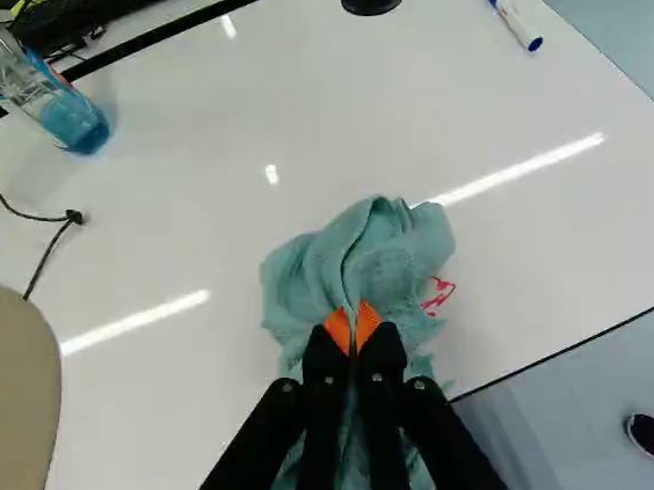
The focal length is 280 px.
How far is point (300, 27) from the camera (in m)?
0.389
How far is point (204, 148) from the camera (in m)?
0.335
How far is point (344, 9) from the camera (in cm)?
39.0
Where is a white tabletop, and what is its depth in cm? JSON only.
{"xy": [202, 222], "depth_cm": 30.0}
